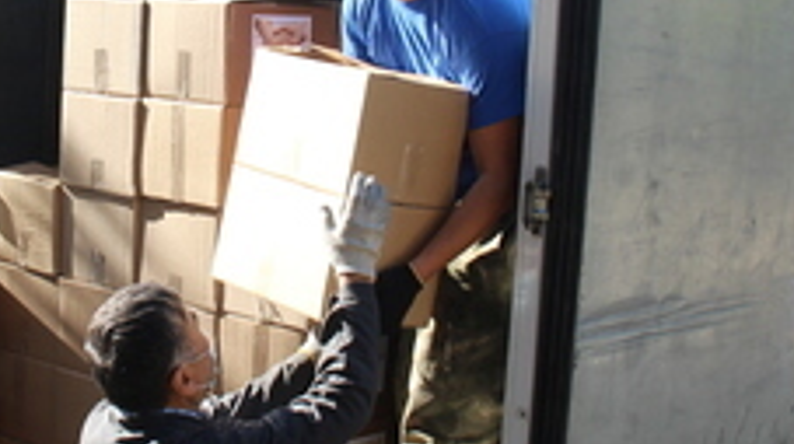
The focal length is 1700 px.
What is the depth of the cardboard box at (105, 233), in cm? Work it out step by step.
Edges: (101, 194), (101, 288)
True size ≈ 24.6 cm
Size in pixels = 288 − 194 = 94 px
Depth = focal length × true size ÷ size in pixels = 1700 × 24.6 ÷ 94 = 444.9 cm
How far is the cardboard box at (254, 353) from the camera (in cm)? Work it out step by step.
Edges: (213, 339), (303, 339)
True size ≈ 21.6 cm
Size in pixels = 303 − 213 = 90 px
Depth = focal length × true size ÷ size in pixels = 1700 × 21.6 ÷ 90 = 408.0 cm
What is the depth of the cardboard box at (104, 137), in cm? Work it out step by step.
Edges: (99, 94), (99, 192)
True size ≈ 25.7 cm
Size in pixels = 192 − 94 = 98 px
Depth = focal length × true size ÷ size in pixels = 1700 × 25.7 ÷ 98 = 445.8 cm
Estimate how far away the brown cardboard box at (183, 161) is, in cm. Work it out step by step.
Edges: (188, 101), (188, 206)
True size ≈ 25.9 cm
Size in pixels = 206 − 101 = 105 px
Depth = focal length × true size ÷ size in pixels = 1700 × 25.9 ÷ 105 = 419.3 cm
